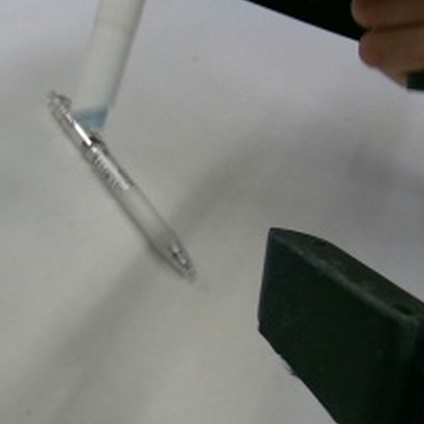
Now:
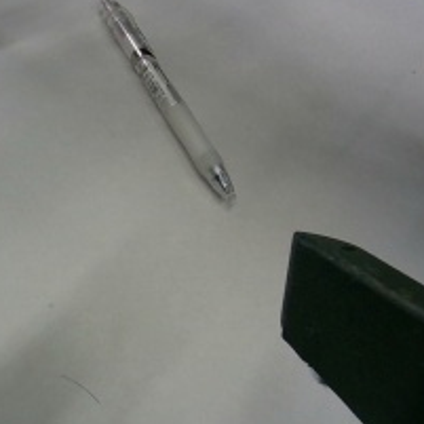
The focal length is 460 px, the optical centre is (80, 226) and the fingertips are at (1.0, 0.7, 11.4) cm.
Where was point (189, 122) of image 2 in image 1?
[143, 204]
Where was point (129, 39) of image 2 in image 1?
[78, 129]
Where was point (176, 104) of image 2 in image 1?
[128, 188]
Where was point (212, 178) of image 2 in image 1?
[170, 256]
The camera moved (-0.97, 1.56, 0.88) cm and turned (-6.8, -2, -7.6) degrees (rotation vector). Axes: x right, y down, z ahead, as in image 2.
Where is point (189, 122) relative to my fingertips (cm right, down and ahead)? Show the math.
In image 1: (143, 204)
Lens distortion: small
With the camera's turn undone = (143, 204) rotated by (6.8, 2, 7.6) degrees = (166, 158)
Disparity in y = 158 - 122 = 36 px
Pixels from centre = 158 - 226 = -68 px
Depth = (focal length * move down - pixels from centre * move ahead) / disparity = (460 * 1.56 - (-68) * 0.88) / 36 = (717.6 - (-59.84)) / 36 = 777.44 / 36 = 21.6 cm
Right of the camera = (x - centre x) * depth / focal length = (189 - 80) * 21.6 / 460 = 5.1 cm
Down from the camera = (y - centre y) * depth / focal length = (122 - 226) * 21.6 / 460 = -4.9 cm
From the fingertips = (right, down, depth) - fingertips = (5.1, -4.9, 21.6) - (1.0, 0.7, 11.4) = (4.1, -5.6, 10.2) cm
Would the fingertips close on that exact spot? no
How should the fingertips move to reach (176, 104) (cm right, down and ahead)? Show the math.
In image 1: (128, 188)
Lens distortion: small
With the camera's turn undone = (128, 188) rotated by (6.8, 2, 7.6) degrees = (154, 140)
Disparity in y = 140 - 104 = 36 px
Pixels from centre = 140 - 226 = -86 px
Depth = (focal length * move down - pixels from centre * move ahead) / disparity = (460 * 1.56 - (-86) * 0.88) / 36 = (717.6 - (-75.68)) / 36 = 793.28 / 36 = 22.0 cm
Right of the camera = (x - centre x) * depth / focal length = (176 - 80) * 22.0 / 460 = 4.6 cm
Down from the camera = (y - centre y) * depth / focal length = (104 - 226) * 22.0 / 460 = -5.8 cm
From the fingertips = (right, down, depth) - fingertips = (4.6, -5.8, 22.0) - (1.0, 0.7, 11.4) = (3.6, -6.5, 10.6) cm
Would the fingertips close on that exact spot? no
